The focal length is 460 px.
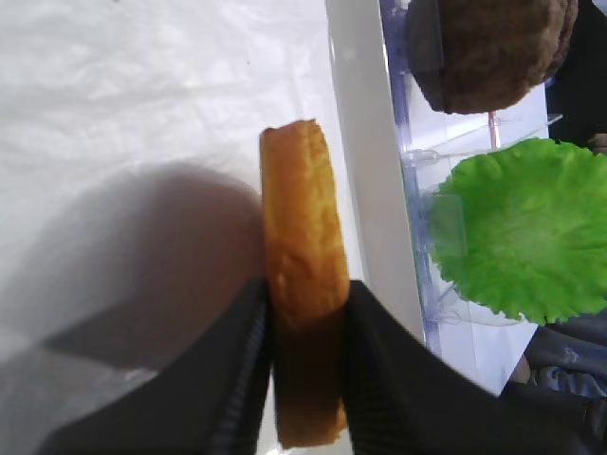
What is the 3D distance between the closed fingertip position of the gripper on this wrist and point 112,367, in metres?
0.067

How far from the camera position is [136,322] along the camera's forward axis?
14.9 centimetres

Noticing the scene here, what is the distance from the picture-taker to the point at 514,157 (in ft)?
0.872

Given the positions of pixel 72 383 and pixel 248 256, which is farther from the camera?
pixel 248 256

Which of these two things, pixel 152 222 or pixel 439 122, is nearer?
pixel 152 222

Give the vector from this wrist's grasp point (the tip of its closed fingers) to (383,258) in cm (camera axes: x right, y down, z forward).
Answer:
(4.1, 0.0, 12.7)

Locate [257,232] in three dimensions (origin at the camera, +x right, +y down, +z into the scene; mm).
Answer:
(-19, 11, 189)

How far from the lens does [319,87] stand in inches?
8.63

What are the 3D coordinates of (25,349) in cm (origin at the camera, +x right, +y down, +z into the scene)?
(-7.5, 3.8, 12.5)

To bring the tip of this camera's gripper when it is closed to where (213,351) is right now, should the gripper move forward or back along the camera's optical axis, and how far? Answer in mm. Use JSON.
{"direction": "back", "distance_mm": 39}

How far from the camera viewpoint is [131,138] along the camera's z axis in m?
0.148

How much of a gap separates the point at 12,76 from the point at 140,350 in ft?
0.290

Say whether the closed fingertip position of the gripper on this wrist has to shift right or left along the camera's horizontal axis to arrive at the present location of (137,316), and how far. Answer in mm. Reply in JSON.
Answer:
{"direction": "left", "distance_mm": 54}

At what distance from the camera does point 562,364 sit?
108.6 centimetres

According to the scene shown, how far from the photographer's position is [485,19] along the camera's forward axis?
234 millimetres

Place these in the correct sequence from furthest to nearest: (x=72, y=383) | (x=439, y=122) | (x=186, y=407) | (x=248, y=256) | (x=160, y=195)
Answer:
(x=439, y=122), (x=248, y=256), (x=160, y=195), (x=72, y=383), (x=186, y=407)

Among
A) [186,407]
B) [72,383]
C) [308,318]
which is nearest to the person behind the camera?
[186,407]

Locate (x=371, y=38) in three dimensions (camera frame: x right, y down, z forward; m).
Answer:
(0.032, -0.080, 0.223)

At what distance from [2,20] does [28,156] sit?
3.6cm

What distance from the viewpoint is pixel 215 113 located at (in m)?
0.173

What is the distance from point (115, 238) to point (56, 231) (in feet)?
0.056

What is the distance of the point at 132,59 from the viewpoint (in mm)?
149

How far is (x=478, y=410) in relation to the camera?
0.062 m

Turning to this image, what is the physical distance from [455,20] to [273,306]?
20.7 cm

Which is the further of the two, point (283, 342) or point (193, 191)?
point (193, 191)

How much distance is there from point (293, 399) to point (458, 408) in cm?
5.4
